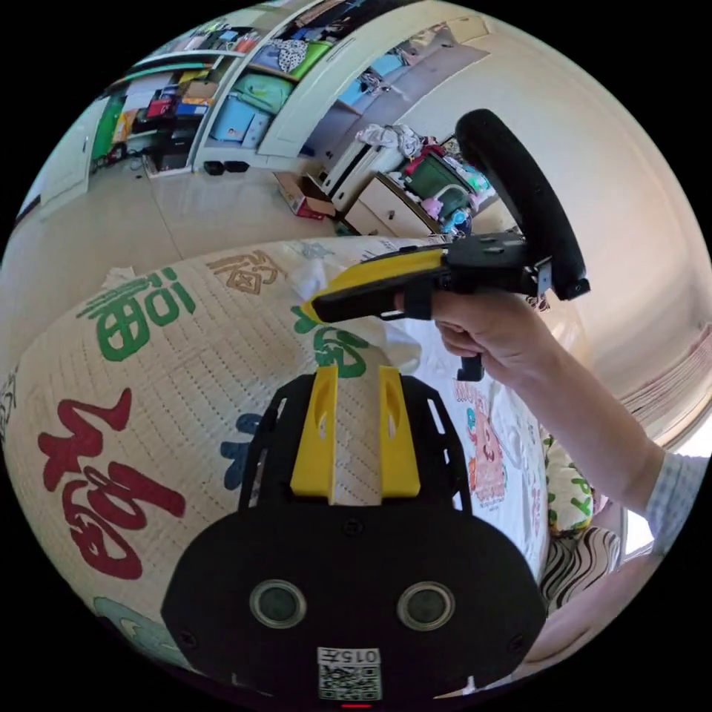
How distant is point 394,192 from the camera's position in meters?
1.000

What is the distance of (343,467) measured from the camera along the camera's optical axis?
161mm

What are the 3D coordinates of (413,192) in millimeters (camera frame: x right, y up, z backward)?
(377, 1164, -1116)

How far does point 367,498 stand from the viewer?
0.516ft

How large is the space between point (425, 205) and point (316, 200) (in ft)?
2.241

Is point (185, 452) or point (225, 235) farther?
point (225, 235)

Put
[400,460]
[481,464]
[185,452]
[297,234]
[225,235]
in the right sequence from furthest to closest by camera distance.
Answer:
[297,234], [225,235], [481,464], [185,452], [400,460]

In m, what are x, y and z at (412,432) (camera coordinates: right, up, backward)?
(0.022, -0.028, -0.079)

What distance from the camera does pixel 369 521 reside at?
4.6 centimetres

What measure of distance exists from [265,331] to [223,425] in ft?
0.302

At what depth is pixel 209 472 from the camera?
0.102 metres

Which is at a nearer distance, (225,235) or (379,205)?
(225,235)

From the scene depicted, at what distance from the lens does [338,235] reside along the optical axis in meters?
1.268

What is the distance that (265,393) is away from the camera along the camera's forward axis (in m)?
0.153

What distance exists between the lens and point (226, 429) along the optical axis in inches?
4.84

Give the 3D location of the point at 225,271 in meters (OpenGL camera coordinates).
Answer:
(-0.140, 0.095, -0.180)

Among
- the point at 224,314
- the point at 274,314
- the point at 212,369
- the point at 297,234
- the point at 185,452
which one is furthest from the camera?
the point at 297,234

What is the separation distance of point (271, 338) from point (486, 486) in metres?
0.397

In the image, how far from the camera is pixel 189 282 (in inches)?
5.89

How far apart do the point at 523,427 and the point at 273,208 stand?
5.624ft

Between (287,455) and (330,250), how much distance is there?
0.339 m

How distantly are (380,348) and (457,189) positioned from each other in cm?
140.2
